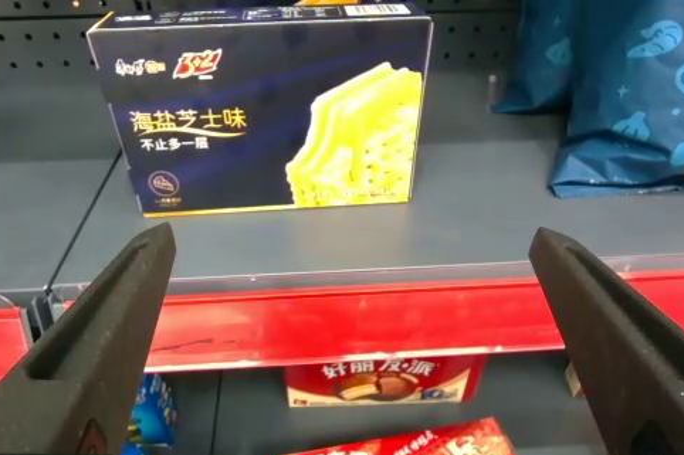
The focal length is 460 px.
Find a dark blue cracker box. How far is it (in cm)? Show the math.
Position in the image: (261, 105)
Endpoints: (112, 115), (421, 98)
Size in pixels = sqrt((421 - 112)**2 + (115 - 98)**2) = 309 px
Physical size ~ 16.9 cm
Distance from the camera = focal length * physical size / size in pixels = 460 * 16.9 / 309 = 25.2 cm
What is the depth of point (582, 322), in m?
0.100
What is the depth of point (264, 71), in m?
0.244
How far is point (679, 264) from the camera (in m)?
0.240
